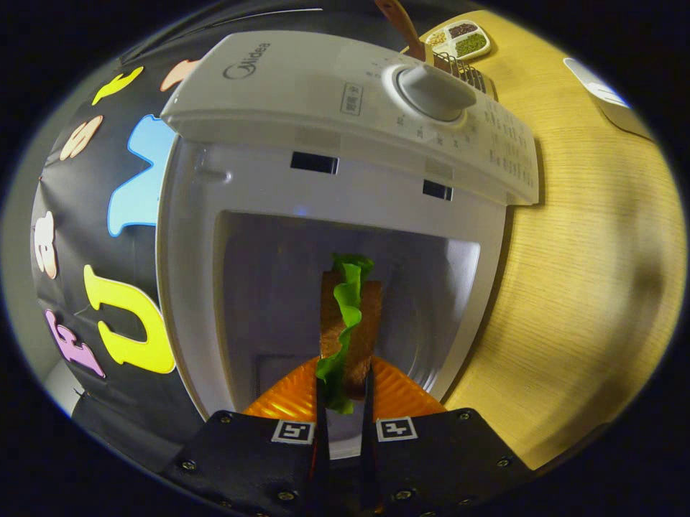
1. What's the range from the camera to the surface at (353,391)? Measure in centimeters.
10.4 centimeters.
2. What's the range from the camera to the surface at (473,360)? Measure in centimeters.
18.6 centimeters.
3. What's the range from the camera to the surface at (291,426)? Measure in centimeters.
5.8 centimeters.
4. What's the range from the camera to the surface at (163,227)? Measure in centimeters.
7.9 centimeters.
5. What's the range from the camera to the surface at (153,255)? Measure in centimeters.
36.9 centimeters.
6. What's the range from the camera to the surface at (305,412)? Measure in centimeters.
7.4 centimeters.
